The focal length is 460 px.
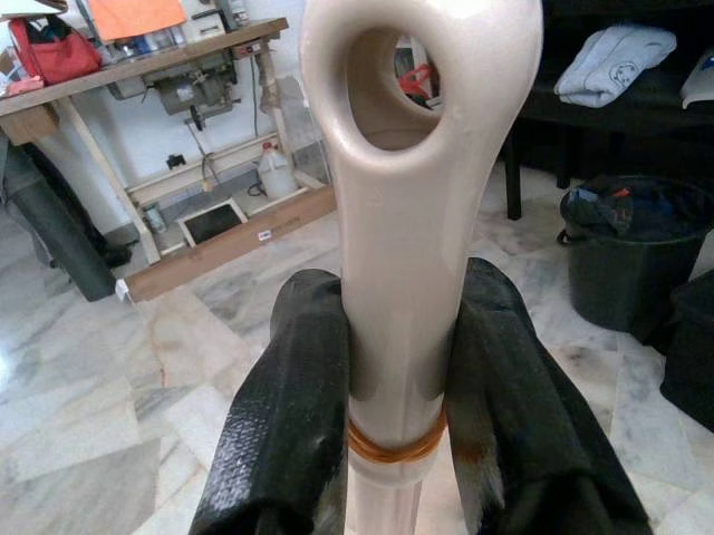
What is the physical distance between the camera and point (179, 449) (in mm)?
1054

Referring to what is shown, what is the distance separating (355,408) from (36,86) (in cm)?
169.8

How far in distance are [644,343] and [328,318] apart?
1.122 m

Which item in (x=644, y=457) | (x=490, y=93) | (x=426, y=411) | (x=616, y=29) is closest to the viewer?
(x=490, y=93)

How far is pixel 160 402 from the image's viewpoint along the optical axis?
1193 mm

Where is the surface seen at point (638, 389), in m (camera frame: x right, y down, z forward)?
(0.562, 0.248, 0.921)

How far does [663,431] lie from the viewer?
33.41 inches

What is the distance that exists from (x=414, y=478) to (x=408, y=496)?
12mm

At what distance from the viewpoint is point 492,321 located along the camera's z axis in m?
0.075

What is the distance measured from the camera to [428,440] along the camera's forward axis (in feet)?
0.327

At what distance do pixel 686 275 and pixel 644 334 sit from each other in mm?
150

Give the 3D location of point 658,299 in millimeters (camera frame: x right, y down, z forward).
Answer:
(627, 67, 959)

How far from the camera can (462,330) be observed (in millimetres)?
77

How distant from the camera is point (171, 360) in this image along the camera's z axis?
132.6 centimetres

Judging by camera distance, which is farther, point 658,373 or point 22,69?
point 22,69

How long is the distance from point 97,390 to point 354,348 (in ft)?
4.804

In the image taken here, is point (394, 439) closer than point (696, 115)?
Yes

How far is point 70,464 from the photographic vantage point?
1.095 metres

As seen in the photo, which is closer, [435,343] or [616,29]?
[435,343]

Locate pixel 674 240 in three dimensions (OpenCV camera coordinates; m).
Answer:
(0.592, -0.052, 0.860)

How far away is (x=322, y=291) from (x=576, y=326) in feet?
3.724

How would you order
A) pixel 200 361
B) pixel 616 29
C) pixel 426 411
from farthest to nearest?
pixel 200 361 > pixel 616 29 > pixel 426 411

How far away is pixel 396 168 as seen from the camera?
61mm
